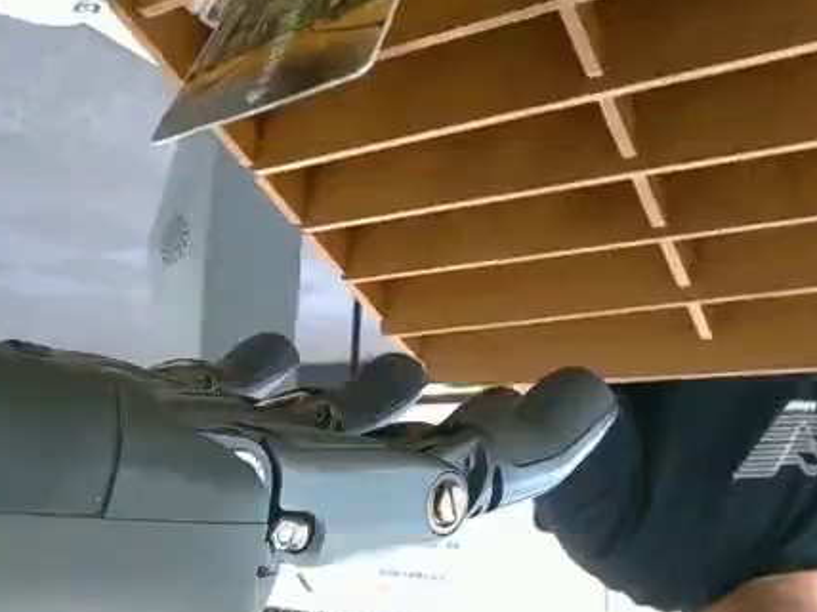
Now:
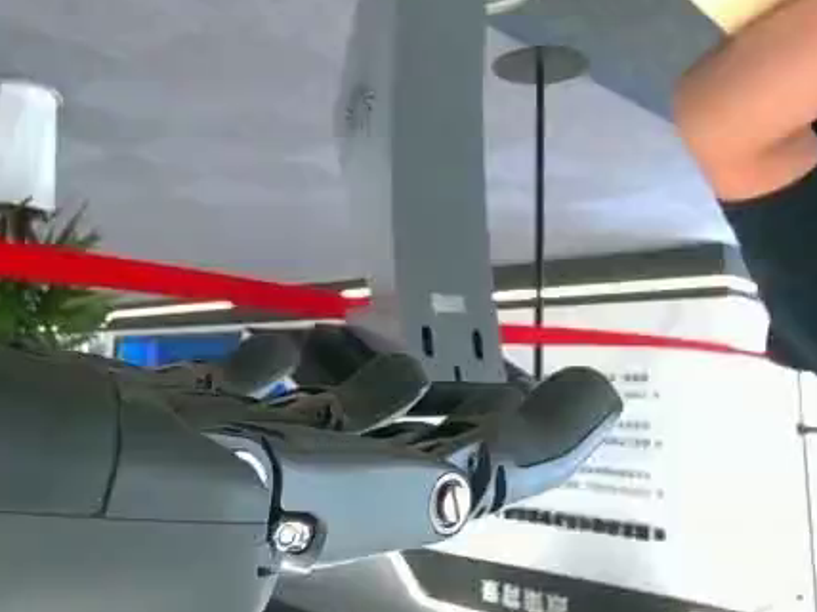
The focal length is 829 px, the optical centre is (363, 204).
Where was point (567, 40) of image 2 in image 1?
hidden
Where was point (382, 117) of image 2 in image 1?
[198, 256]
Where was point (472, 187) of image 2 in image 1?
[283, 329]
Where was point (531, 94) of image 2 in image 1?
hidden
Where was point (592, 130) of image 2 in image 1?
hidden
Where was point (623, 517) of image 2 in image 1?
out of view
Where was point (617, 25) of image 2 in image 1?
hidden
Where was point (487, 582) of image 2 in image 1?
out of view
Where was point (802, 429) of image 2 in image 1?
hidden
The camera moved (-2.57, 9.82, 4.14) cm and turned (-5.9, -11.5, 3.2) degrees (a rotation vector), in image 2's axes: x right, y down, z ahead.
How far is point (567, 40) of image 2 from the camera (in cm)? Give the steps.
In image 1: hidden, so can't triangulate
Estimated depth ≈ 244.2 cm
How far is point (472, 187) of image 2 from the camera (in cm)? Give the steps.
In image 1: (283, 329)
Lens distortion: small
With the camera's turn undone = (283, 329) rotated by (5.9, 11.5, -3.2) degrees = (455, 242)
Shift in y = 242 - 187 = 55 px
Pixels from centre = 242 - 204 = 38 px
Depth = (focal length × move down - pixels from centre × move ahead) / shift = (829 × 9.82 - 38 × 4.14) / 55 = (8140.78 - 157.32) / 55 = 7983.46 / 55 = 145.2 cm
